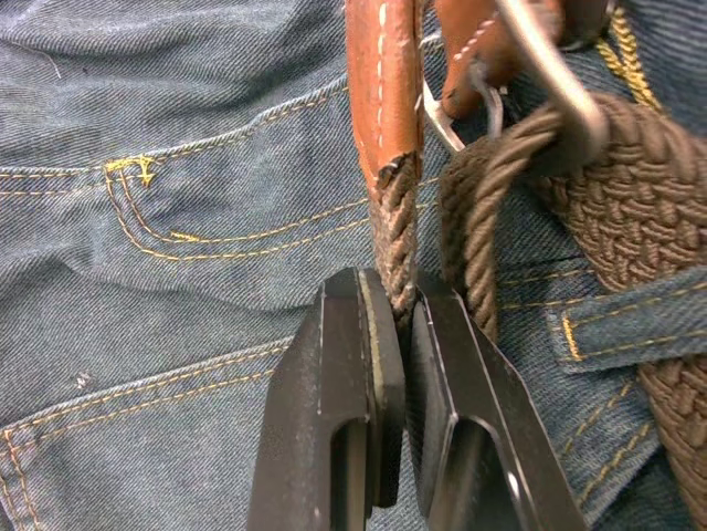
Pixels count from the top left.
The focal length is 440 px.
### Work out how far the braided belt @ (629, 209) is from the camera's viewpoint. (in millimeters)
75 millimeters, roughly.

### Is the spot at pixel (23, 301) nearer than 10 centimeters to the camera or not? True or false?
false

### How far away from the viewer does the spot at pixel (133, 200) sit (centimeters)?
Roughly 12.2 centimeters.

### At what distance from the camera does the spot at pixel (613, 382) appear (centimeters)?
About 8.9 centimeters from the camera.

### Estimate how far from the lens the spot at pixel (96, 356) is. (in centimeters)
It's about 12.4 centimeters away.

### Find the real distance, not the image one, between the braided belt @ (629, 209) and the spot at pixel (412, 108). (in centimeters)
That's roughly 4.2 centimeters.

